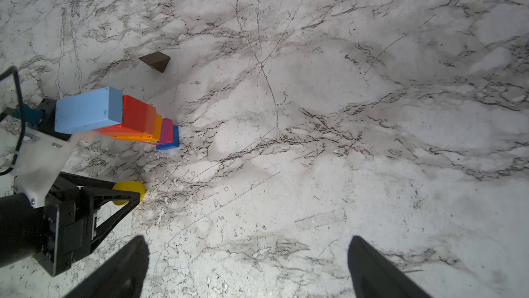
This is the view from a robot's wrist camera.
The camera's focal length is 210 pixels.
Q1. If someone wrongly assumed the light blue block at (90, 110) and the dark brown block at (157, 60) were equally far from the camera, would they overestimate or underestimate how big the light blue block at (90, 110) is compared with the dark brown block at (157, 60)?
A1. overestimate

Q2. If this scene were split into depth-ordered layers for compositing, would the layer for the dark brown block at (157, 60) sit above the layer for the light blue block at (90, 110)?
A2. no

Q3. If this photo were cropped to just its right half, would most of the light blue block at (90, 110) survive the crop?
A3. no

